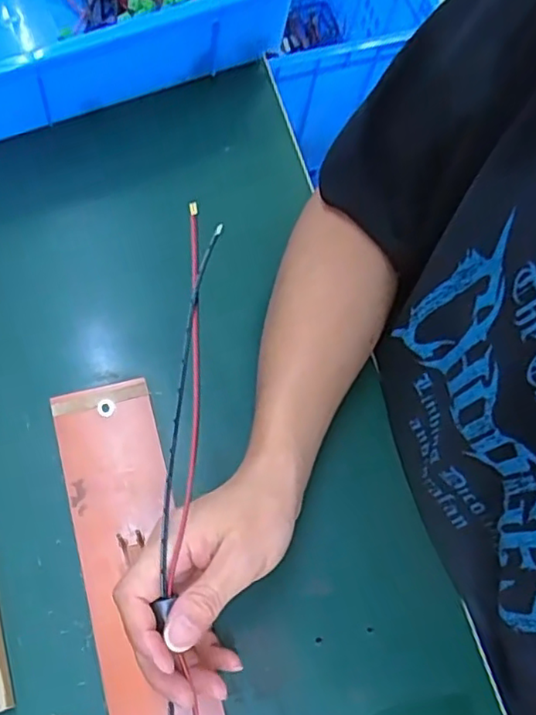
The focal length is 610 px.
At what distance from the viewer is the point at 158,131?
0.583 meters

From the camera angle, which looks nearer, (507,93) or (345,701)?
(507,93)

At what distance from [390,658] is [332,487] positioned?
0.121 metres

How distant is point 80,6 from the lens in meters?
0.606

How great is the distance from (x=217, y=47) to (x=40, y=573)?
45.2 centimetres

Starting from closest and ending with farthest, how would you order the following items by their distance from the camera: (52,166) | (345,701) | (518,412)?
(518,412) < (345,701) < (52,166)

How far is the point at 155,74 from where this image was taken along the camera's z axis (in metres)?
0.560

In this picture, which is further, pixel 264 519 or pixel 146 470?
pixel 146 470

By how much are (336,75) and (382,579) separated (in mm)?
875

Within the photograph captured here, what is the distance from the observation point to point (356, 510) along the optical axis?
442mm

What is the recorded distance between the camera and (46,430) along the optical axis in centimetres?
43.2

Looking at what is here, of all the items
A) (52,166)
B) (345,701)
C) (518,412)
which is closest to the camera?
(518,412)

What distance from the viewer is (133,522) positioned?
1.325 feet

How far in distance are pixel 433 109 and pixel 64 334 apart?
0.283 m

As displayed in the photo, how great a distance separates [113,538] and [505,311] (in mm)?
268

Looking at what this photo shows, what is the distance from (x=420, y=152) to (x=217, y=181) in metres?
0.217

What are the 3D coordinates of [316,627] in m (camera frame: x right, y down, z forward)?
(0.032, 0.185, 0.400)

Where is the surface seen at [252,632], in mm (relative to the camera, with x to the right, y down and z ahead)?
(-11, 186, 390)

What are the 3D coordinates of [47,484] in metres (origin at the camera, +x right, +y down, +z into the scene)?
(-0.159, 0.092, 0.412)

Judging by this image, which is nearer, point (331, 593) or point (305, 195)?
point (331, 593)

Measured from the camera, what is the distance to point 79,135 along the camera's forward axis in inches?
22.34

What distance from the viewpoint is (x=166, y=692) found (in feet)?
1.011

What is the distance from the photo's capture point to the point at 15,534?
38.7 cm
